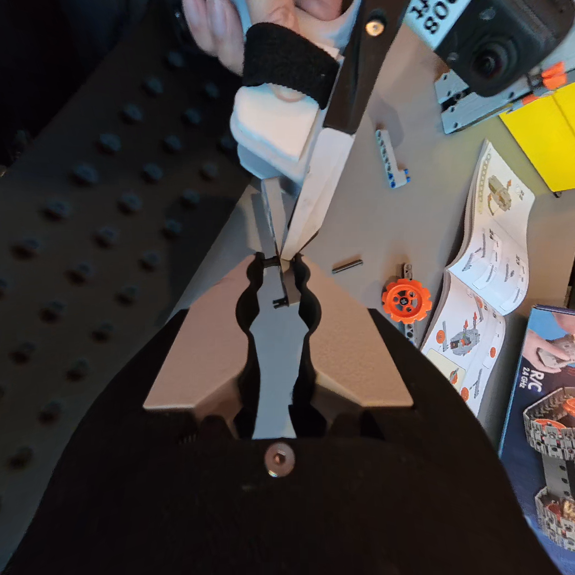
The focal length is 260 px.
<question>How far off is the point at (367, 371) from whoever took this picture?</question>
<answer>The range from the camera to the point at (367, 371) is 2.9 inches.</answer>
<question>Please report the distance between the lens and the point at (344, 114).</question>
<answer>The point at (344, 114) appears at a camera distance of 4.2 inches.</answer>
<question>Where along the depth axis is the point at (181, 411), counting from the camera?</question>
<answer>The depth at the point at (181, 411) is 2.5 inches.</answer>
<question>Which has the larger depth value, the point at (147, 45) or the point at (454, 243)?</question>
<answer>Depth comparison of the point at (147, 45) and the point at (454, 243): the farther is the point at (454, 243).</answer>
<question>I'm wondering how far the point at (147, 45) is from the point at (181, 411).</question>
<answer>The actual distance between the point at (181, 411) and the point at (147, 45) is close to 7.6 inches.</answer>
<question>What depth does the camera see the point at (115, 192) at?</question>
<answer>The point at (115, 192) has a depth from the camera of 5.3 inches.</answer>
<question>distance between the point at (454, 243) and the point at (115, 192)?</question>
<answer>A string stretched from the point at (454, 243) to the point at (115, 192) would measure 12.7 inches.</answer>
